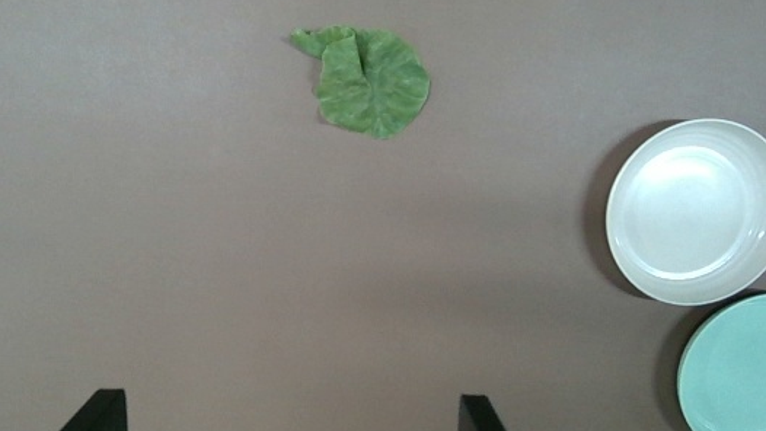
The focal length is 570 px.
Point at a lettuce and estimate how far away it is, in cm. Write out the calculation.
Position in the image: (361, 85)
Edge pixels: (318, 82), (430, 82)
Apparent span = 430 - 318 = 112 px
Real span ≈ 11.5 cm
Distance from the camera = focal length · real span / apparent span = 570 · 11.5 / 112 = 58.5 cm
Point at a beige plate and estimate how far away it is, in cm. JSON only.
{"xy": [699, 210], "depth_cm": 60.4}
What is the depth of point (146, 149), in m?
0.585
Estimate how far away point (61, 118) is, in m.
0.578
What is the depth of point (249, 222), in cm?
59.9
